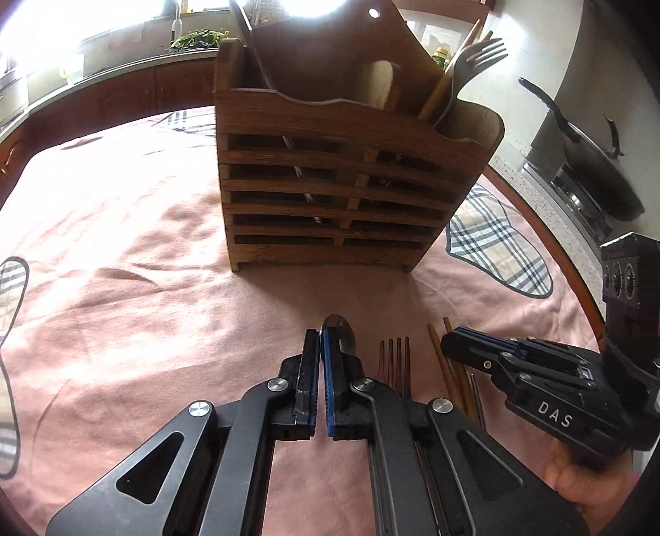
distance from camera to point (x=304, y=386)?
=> Approximately 0.079 meters.
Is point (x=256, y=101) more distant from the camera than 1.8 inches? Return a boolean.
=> True
